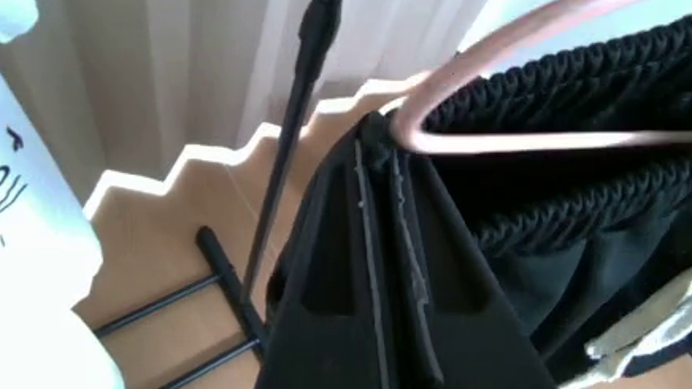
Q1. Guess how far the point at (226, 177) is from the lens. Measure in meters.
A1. about 1.345 m

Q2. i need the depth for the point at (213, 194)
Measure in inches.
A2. about 51.3 in

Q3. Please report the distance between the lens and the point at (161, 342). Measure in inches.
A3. about 42.8 in

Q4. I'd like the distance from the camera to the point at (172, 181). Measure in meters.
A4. about 1.295 m

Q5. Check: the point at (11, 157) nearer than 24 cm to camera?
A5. nope

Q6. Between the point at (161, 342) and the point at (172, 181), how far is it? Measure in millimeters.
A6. about 408 mm

